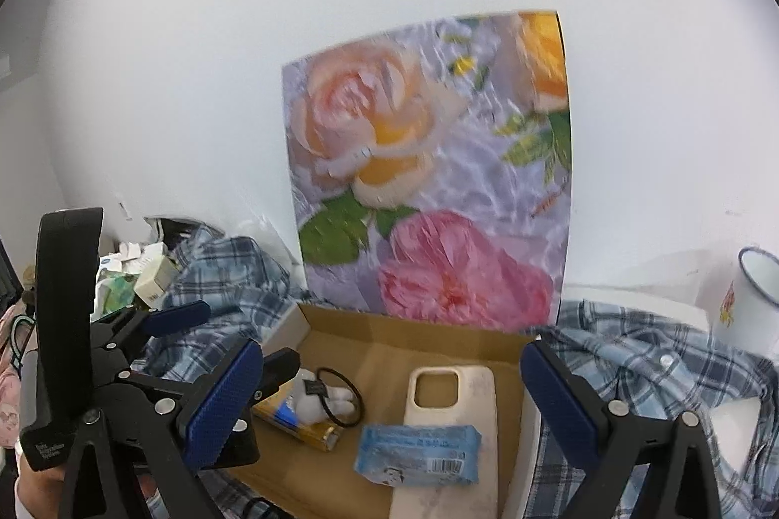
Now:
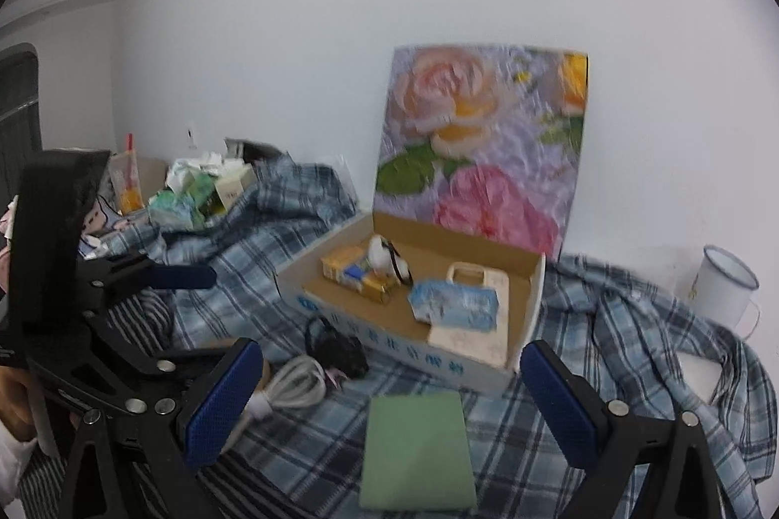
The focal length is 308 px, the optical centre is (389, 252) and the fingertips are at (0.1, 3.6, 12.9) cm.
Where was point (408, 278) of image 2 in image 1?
[356, 411]
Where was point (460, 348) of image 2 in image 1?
out of view
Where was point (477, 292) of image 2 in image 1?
[445, 440]
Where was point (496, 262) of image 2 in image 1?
[473, 352]
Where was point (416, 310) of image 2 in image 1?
[369, 477]
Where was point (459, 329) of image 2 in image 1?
[430, 489]
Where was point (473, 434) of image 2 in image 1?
out of view
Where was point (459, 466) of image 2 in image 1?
out of view
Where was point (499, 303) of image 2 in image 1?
[482, 438]
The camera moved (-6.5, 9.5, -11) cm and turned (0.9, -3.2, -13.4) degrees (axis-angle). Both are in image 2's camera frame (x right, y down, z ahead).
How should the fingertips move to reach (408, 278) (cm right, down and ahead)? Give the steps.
In image 1: (356, 411)
Lens distortion: too large to triangulate
Estimated depth ≈ 33.2 cm
Right of the camera ≈ 2.2 cm
Down from the camera ≈ 2.9 cm
From the fingertips = (right, down, depth) − fingertips = (2.2, 2.9, 33.2) − (0.1, 3.6, 12.9) = (2.1, -0.7, 20.3) cm
Is that point where the fingertips would close? no
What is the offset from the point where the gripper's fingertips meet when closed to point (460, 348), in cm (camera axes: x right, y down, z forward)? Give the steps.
In image 1: out of view, so can't triangulate
Estimated depth ≈ 24.8 cm
Right of the camera ≈ 6.1 cm
Down from the camera ≈ 8.3 cm
From the fingertips = (right, down, depth) − fingertips = (6.1, 8.3, 24.8) − (0.1, 3.6, 12.9) = (6.0, 4.7, 11.9) cm
Is that point where the fingertips would close? no
